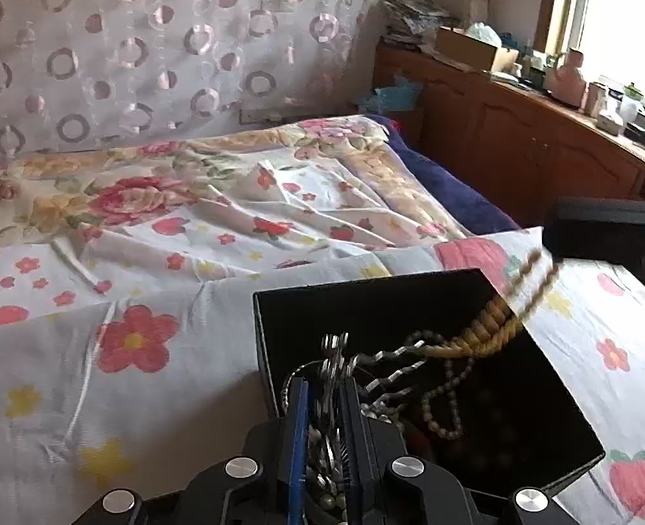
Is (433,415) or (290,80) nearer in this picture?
(433,415)

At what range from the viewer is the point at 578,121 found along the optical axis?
109.7cm

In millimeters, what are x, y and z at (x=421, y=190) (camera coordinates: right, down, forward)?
(260, -191, 1018)

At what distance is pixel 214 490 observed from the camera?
67mm

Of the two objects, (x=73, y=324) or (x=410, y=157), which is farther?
(x=410, y=157)

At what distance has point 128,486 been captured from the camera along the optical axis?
0.15m

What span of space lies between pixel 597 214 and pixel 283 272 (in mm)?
213

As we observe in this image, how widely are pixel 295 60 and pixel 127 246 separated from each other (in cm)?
148.6

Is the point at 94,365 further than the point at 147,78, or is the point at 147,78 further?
the point at 147,78

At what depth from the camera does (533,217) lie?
136.9cm

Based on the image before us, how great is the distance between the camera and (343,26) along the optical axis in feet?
5.83

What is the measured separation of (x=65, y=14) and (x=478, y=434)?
1.93m

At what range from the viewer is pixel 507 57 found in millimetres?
1430

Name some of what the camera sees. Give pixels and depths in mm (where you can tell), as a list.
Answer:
- open black box (572, 436): 138 mm
- floral bedsheet (21, 420): 165 mm
- tan beaded necklace (492, 326)

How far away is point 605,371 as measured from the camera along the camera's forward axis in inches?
9.05

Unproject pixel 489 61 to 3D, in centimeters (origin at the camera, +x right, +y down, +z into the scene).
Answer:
(68.9, -85.2, 141.3)

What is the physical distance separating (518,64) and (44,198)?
185.3cm

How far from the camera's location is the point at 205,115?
180.8 centimetres
